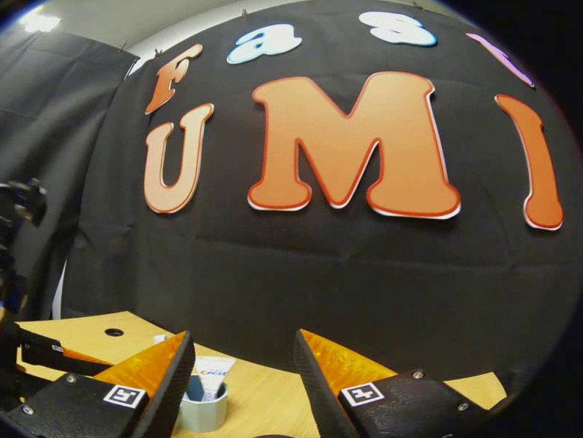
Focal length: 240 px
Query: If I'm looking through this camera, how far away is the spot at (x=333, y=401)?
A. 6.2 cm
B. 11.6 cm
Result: A.
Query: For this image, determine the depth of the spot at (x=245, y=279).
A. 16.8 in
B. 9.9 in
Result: A.
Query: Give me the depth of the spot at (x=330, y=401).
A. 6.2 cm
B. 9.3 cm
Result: A.
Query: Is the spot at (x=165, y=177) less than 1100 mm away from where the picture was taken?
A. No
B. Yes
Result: B.
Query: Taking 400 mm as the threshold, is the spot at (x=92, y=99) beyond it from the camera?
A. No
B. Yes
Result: B.
